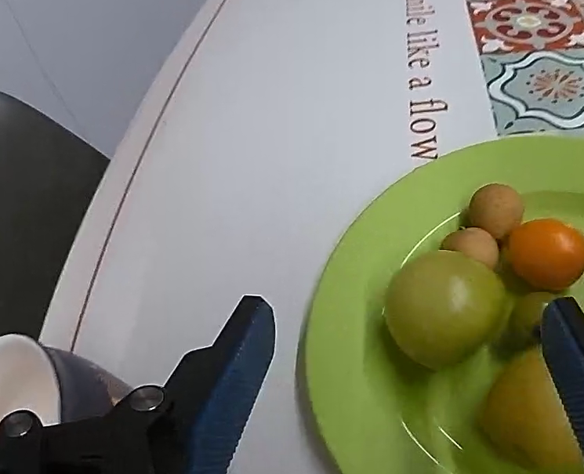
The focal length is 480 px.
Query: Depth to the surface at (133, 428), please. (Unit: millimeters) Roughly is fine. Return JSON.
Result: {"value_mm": 81}
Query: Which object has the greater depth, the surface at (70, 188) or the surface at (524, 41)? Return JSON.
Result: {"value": "surface at (70, 188)"}
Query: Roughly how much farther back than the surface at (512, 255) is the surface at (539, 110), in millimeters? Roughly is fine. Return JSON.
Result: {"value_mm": 79}
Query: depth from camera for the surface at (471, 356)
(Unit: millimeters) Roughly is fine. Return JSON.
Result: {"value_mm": 198}
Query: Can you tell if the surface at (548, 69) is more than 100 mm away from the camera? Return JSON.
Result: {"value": true}
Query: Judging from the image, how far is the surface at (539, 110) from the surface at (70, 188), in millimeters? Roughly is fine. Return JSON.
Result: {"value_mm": 370}
